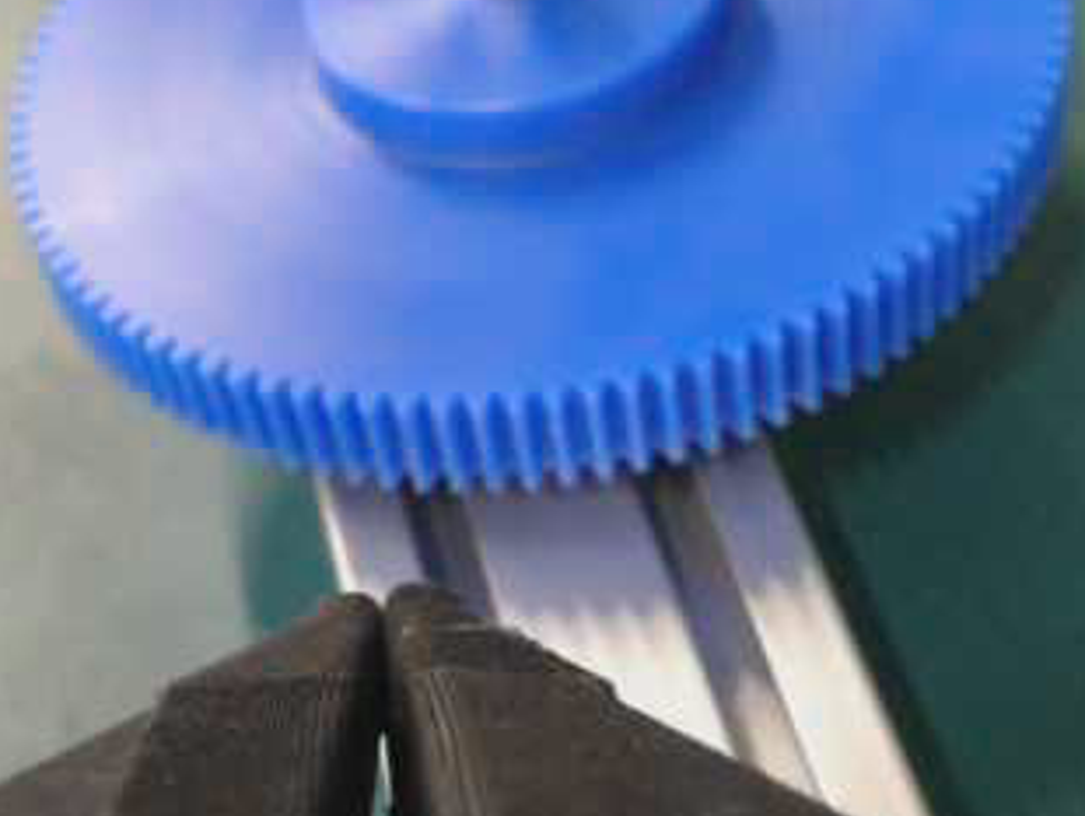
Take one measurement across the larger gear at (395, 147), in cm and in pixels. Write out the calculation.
True size ≈ 14.5 cm
Edges: (25, 218), (1067, 19)
Apparent size = √((1067 - 25)² + (218 - 19)²) = 1061 px
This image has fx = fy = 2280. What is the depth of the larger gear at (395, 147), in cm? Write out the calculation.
Distance from the camera = focal length · true size / apparent size = 2280 · 14.5 / 1061 = 31.2 cm
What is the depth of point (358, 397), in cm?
28.4
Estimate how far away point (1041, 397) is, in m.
0.332
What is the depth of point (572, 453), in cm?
28.5
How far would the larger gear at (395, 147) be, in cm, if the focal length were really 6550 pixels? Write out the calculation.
Distance from the camera = focal length · true size / apparent size = 6550 · 14.5 / 1061 = 89.5 cm
